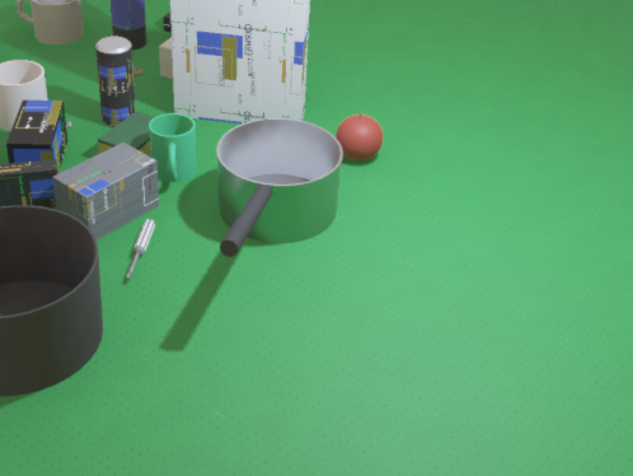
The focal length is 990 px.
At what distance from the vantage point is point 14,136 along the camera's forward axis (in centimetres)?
136.6

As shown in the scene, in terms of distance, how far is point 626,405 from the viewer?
3.669ft

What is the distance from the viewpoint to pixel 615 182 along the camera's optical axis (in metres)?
1.481

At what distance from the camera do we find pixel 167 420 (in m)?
1.065

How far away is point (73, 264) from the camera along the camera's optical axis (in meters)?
1.195

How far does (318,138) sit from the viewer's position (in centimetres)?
139.0

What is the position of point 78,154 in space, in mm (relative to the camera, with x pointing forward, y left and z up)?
(1469, 356, 124)

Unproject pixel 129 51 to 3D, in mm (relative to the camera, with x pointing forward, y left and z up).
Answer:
(1471, 282, 280)

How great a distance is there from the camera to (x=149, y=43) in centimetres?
177.1

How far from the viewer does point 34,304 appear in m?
1.194

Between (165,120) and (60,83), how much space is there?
30.9 centimetres

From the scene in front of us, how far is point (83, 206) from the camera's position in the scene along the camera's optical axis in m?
1.267

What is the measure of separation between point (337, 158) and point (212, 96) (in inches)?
11.28

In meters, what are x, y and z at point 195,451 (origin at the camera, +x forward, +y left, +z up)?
(1.034, 0.126, -0.220)

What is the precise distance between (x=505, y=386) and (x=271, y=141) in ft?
1.642
